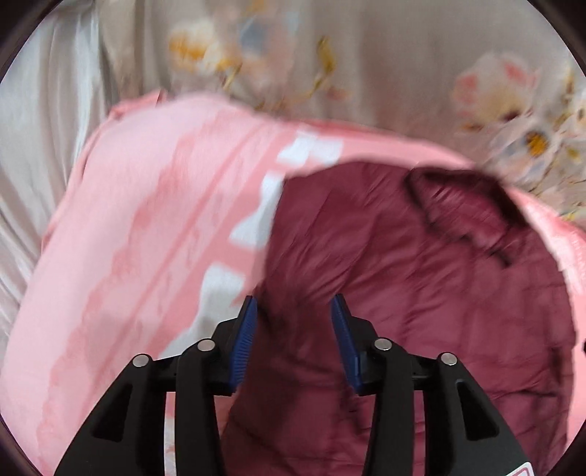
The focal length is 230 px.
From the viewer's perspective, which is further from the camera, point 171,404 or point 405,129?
point 405,129

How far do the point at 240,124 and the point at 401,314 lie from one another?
0.36 metres

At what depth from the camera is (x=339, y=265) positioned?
21.6 cm

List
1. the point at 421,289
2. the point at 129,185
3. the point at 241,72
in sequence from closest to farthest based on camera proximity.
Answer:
the point at 421,289
the point at 129,185
the point at 241,72

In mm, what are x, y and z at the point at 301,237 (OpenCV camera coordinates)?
(7, -8, 227)

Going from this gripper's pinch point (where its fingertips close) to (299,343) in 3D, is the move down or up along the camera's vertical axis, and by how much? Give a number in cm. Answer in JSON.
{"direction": "down", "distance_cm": 4.4}

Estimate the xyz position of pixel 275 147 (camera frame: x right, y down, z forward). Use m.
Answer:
(-0.029, -0.151, 0.321)

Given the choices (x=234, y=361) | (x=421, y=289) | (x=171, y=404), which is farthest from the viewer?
(x=421, y=289)

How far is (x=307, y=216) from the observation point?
0.24 meters

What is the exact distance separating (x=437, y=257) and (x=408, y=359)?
20.9 centimetres

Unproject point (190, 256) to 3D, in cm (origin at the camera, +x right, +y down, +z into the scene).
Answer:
(-10.7, 1.1, 21.5)

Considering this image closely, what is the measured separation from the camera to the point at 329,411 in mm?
136

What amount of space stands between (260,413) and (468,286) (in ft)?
0.83

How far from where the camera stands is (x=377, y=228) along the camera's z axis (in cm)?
24.4

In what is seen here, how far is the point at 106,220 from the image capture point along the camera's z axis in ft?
0.71

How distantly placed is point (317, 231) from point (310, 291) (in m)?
0.07

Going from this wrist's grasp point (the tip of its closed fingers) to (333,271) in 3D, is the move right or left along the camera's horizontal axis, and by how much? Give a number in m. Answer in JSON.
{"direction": "right", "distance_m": 0.037}

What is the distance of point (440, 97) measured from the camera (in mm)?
260

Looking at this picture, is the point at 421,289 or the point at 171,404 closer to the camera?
the point at 171,404

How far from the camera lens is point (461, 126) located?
290 mm

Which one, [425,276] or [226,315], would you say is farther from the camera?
[425,276]

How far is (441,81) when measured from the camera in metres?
0.23

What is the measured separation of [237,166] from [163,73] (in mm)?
352

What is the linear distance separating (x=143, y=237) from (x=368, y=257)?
0.819 ft

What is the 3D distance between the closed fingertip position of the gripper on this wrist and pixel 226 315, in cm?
8.3

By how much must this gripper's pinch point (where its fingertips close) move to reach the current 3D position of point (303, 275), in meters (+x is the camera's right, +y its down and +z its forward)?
(0.009, -0.008, 0.076)

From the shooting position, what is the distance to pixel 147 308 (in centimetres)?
17.7
